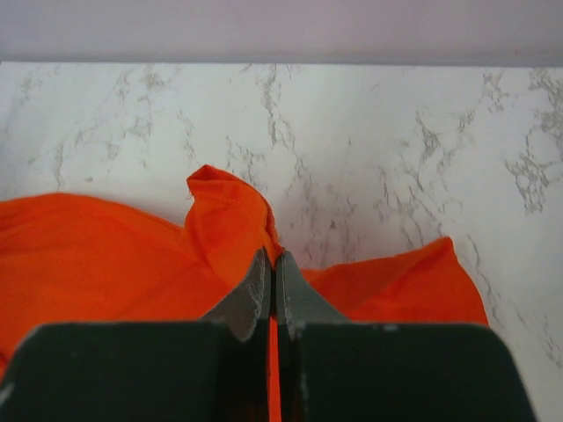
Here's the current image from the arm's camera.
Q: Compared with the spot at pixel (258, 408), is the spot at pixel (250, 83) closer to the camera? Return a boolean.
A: False
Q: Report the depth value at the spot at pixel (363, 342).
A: Approx. 1.3in
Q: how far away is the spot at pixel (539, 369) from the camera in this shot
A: Approx. 9.0in
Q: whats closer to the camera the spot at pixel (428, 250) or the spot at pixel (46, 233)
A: The spot at pixel (428, 250)
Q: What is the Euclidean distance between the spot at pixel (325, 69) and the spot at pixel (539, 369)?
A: Approx. 12.4in
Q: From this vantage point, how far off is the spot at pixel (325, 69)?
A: Approx. 14.3in
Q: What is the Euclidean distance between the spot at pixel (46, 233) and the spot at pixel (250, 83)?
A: Approx. 11.4in
